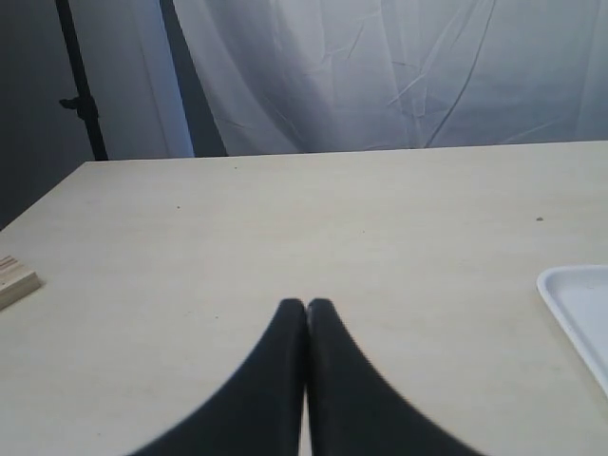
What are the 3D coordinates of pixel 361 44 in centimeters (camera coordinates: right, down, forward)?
(8.7, -24.0, 69.5)

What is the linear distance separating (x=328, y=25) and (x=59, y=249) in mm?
469

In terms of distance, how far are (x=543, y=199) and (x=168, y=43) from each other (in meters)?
0.62

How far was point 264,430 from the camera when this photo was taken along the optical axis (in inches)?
2.49

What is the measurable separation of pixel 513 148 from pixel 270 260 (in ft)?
1.31

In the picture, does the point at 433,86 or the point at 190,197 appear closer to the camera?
the point at 190,197

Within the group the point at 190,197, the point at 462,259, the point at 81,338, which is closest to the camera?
the point at 81,338

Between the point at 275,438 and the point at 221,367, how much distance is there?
0.997 feet

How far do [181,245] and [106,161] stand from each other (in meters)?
0.31

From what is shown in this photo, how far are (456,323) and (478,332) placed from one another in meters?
0.02

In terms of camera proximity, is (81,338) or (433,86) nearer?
(81,338)

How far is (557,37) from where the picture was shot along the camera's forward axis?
2.164ft

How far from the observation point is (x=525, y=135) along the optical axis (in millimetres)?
736

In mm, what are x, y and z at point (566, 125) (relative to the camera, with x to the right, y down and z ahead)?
(404, -123, 724)

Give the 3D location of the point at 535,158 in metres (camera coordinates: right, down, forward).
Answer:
(0.306, -0.063, 0.620)

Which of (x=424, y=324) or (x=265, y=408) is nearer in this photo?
(x=265, y=408)

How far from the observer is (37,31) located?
0.79 meters

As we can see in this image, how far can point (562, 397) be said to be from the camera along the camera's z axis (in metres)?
0.30

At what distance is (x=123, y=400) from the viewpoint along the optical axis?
1.077 feet

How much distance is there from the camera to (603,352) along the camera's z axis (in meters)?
0.33

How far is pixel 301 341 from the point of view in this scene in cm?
9.3

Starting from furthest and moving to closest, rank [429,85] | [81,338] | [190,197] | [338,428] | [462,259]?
[429,85] > [190,197] > [462,259] > [81,338] > [338,428]

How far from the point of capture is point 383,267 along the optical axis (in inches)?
17.20
